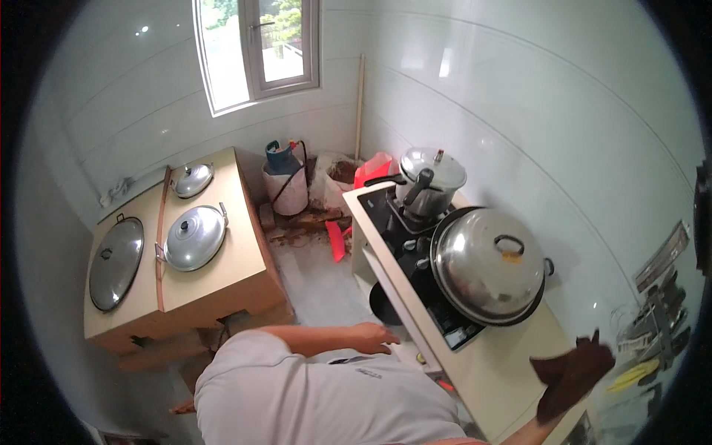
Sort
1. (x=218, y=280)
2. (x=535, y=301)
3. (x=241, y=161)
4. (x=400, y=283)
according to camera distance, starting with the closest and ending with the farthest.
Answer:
(x=535, y=301) → (x=400, y=283) → (x=218, y=280) → (x=241, y=161)

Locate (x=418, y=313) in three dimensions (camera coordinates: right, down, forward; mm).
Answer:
(183, 325, 705)

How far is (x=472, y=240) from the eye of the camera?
600mm

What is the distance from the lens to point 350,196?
101.5 centimetres

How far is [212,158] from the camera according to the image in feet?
4.80

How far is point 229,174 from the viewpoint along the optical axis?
52.11 inches

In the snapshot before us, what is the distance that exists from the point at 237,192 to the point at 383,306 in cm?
112.4

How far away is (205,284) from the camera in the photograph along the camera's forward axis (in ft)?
2.81

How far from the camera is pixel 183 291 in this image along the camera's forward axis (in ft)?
2.64

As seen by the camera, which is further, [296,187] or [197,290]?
[296,187]

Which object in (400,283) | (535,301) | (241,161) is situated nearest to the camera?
(535,301)

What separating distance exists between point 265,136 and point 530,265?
189.6cm

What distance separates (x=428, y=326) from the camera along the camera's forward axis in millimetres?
670

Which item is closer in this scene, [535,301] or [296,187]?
[535,301]

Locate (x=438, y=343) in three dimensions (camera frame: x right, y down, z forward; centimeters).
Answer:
(24.2, 40.7, 62.5)

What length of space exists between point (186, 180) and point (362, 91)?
59.10 inches

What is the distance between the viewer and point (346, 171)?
180.0cm

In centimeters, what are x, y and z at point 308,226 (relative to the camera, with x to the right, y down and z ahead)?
(-46.0, 7.6, 186.2)

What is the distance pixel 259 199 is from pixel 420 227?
1.43 metres

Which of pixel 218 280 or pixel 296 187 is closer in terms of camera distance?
pixel 218 280

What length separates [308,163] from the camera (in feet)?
6.49

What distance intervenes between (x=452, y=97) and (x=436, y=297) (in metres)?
0.88

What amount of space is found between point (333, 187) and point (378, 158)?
0.43m
